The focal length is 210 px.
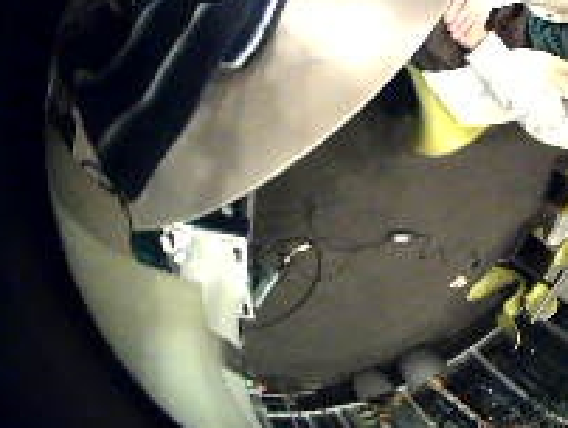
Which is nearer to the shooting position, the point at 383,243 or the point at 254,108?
the point at 254,108

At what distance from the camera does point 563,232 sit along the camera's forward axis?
125.3 cm

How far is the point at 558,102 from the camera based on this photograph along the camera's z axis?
0.123m

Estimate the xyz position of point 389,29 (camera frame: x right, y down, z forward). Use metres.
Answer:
(0.079, -0.173, 0.137)

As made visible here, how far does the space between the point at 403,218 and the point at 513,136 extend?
107.6cm

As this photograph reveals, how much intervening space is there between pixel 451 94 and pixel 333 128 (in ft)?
1.376

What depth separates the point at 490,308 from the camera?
2.170 metres

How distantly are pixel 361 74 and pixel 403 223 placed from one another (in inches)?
48.02

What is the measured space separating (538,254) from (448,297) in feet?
4.486

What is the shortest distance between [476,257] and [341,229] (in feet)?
4.622

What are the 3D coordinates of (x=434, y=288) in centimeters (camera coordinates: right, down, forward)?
(115.5, 75.8, 160.4)

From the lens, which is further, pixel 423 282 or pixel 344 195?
pixel 423 282

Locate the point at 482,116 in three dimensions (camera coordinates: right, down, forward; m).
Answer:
(0.504, -0.235, 0.348)

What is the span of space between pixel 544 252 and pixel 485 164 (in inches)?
73.03

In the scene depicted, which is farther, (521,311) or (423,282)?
(521,311)

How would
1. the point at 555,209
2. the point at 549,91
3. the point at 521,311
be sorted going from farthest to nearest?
the point at 521,311
the point at 555,209
the point at 549,91

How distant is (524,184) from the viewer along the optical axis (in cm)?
104.9

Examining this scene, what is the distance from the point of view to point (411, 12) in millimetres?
121

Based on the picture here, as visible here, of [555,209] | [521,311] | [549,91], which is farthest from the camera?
[521,311]

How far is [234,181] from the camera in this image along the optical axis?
231 millimetres

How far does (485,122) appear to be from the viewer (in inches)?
14.44

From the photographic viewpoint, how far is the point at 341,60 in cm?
16.1

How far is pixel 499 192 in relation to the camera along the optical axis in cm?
108.8
